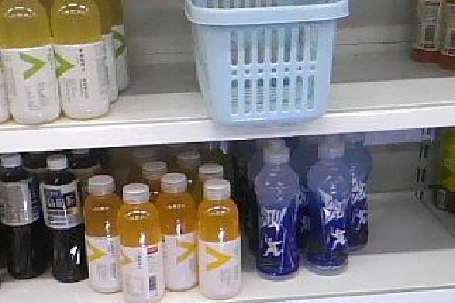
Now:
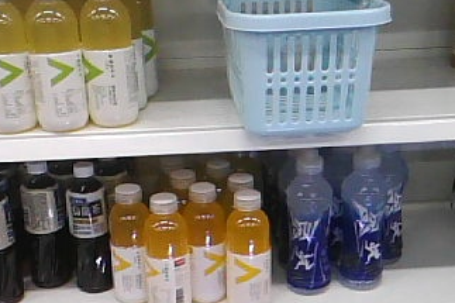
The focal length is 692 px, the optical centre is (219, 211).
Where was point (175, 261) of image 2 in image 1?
[148, 249]
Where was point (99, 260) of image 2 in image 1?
[74, 250]
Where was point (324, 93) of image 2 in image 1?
[287, 84]
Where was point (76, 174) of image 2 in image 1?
[50, 166]
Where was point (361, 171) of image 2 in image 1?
[326, 160]
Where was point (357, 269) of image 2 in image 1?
[324, 256]
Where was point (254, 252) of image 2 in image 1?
[224, 240]
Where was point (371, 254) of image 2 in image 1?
[337, 240]
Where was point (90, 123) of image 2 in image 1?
[63, 115]
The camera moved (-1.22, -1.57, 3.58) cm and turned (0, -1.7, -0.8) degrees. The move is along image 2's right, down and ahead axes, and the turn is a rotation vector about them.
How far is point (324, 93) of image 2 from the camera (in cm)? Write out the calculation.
Same point in image 1: (287, 84)
Lens distortion: small
Without the rotation = (287, 84) rotated by (0, 1.7, 0.8) degrees = (310, 85)
Parallax in x = 310 − 324 = -14 px
Pixels from centre = 310 − 219 = 91 px
Depth = (focal length × move right − pixels from centre × move ahead) ÷ parallax = (692 × (-1.22) − 91 × 3.58) ÷ (-14) = (-844.24 − 325.78) ÷ (-14) = -1170.02 ÷ (-14) = 83.6 cm
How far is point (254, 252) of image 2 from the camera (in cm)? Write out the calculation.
Same point in image 1: (224, 240)
Lens distortion: small
Without the rotation = (224, 240) rotated by (0, 1.7, 0.8) degrees = (244, 240)
Parallax in y = 240 − 252 = -12 px
Pixels from centre = 240 − 211 = 29 px
Depth = (focal length × move down − pixels from centre × move ahead) ÷ parallax = (692 × (-1.57) − 29 × 3.58) ÷ (-12) = (-1086.44 − 103.82) ÷ (-12) = -1190.26 ÷ (-12) = 99.2 cm
